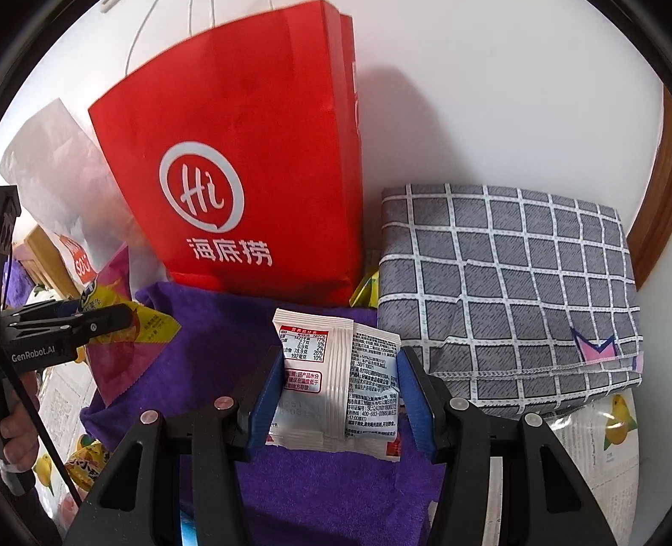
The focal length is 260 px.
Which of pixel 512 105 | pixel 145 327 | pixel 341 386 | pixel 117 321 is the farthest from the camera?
pixel 512 105

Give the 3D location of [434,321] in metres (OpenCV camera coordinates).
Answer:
(0.073, 0.036, 0.184)

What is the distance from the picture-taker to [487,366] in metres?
0.159

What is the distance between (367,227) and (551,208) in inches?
8.51

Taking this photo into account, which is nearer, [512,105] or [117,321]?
[117,321]

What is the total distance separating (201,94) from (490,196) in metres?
0.272

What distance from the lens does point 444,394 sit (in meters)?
0.074

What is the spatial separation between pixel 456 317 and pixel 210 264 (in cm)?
22.9

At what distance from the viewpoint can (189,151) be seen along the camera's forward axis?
5.87 inches

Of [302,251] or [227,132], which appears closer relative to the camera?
[227,132]

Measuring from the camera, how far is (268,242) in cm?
20.2

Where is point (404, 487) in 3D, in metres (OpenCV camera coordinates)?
(0.046, 0.145, 0.129)

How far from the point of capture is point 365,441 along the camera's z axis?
0.094 m

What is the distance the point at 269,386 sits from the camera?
3.22 inches

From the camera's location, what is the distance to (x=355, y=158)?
20.0cm

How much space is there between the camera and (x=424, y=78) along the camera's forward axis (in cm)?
19.3

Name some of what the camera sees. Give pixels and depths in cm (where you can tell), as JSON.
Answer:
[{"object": "folded grey checked cloth", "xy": [507, 285], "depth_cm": 19.8}, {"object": "white snack packet", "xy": [337, 379], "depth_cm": 10.1}, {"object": "pink bag", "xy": [119, 358]}]

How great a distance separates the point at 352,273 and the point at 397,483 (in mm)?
177
